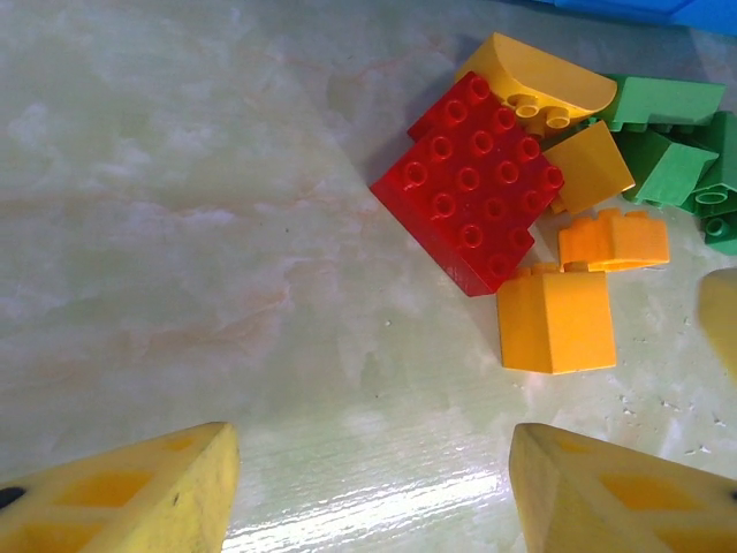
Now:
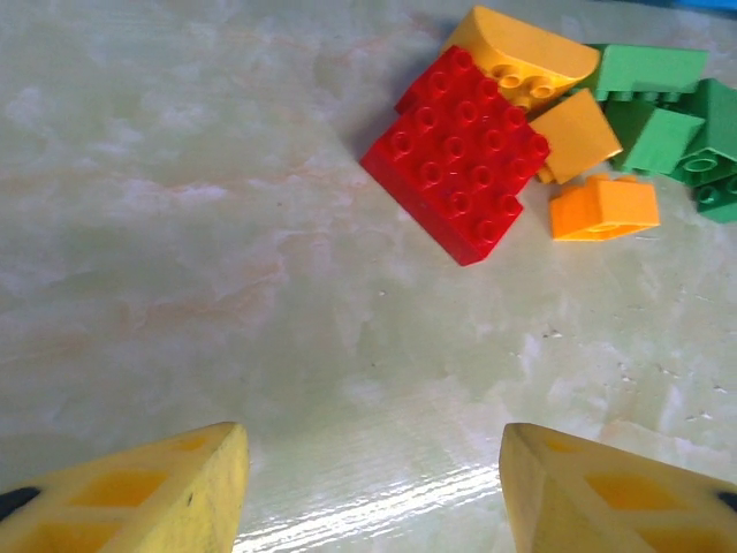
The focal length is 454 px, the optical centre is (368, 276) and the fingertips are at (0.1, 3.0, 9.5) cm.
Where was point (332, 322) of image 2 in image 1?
[336, 352]
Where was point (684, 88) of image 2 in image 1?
[699, 120]
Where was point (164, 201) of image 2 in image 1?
[169, 225]
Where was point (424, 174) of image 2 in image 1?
[436, 206]
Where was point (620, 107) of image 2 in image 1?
[634, 138]
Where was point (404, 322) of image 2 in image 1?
[409, 352]
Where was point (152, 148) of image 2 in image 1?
[159, 169]
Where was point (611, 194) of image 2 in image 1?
[623, 231]
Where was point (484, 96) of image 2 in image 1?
[499, 126]
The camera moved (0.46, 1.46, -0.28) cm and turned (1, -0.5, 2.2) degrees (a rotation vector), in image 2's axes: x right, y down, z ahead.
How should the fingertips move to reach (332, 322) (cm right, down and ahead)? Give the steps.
Same point in image 1: (336, 352)
Lens distortion: small
Without the rotation = (336, 352) rotated by (-1, 0.5, -2.2) degrees = (343, 361)
Disparity in y = 361 − 322 = 39 px
Pixels from centre = 361 − 276 = 85 px
Depth = (focal length × move down − pixels from centre × move ahead) ÷ disparity = (454 × 1.46 − 85 × (-0.28)) ÷ 39 = (662.84 − (-23.8)) ÷ 39 = 686.64 ÷ 39 = 17.6 cm
Right of the camera = (x − centre x) × depth ÷ focal length = (332 − 368) × 17.6 ÷ 454 = -1.4 cm
Down from the camera = (y − centre y) × depth ÷ focal length = (322 − 276) × 17.6 ÷ 454 = 1.8 cm
From the fingertips = (right, down, depth) − fingertips = (-1.4, 1.8, 17.6) − (0.1, 3.0, 9.5) = (-1.5, -1.2, 8.1) cm
Would closing now pinch that exact spot? no
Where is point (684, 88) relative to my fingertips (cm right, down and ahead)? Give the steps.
Same point in image 1: (699, 120)
Lens distortion: small
Without the rotation = (699, 120) rotated by (-1, 0.5, -2.2) degrees = (697, 115)
Disparity in y = 115 − 88 = 27 px
Pixels from centre = 115 − 276 = -161 px
Depth = (focal length × move down − pixels from centre × move ahead) ÷ disparity = (454 × 1.46 − (-161) × (-0.28)) ÷ 27 = (662.84 − 45.08) ÷ 27 = 617.76 ÷ 27 = 22.9 cm
Right of the camera ≈ 16.2 cm
Down from the camera ≈ -9.6 cm
From the fingertips = (right, down, depth) − fingertips = (16.2, -9.6, 22.9) − (0.1, 3.0, 9.5) = (16.1, -12.6, 13.4) cm
Would closing now pinch that exact spot? no
